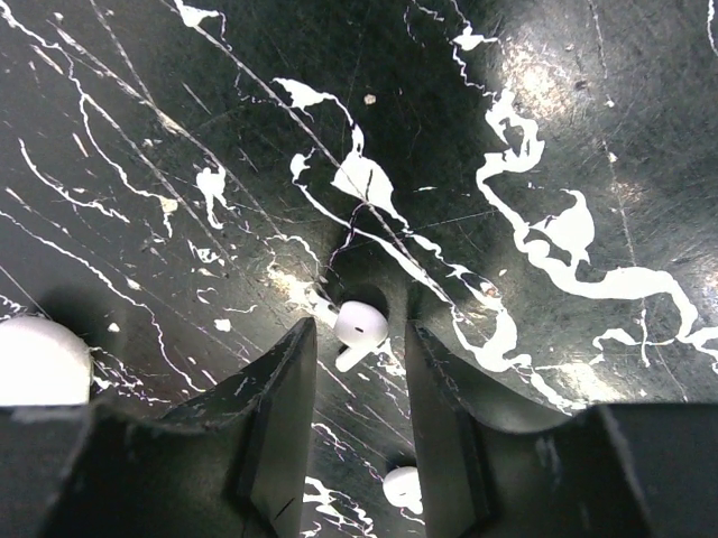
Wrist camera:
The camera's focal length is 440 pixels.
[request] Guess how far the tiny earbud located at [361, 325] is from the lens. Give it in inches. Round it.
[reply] 6
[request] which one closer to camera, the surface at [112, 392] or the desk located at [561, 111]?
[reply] desk located at [561, 111]
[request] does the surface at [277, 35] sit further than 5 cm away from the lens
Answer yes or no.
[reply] yes
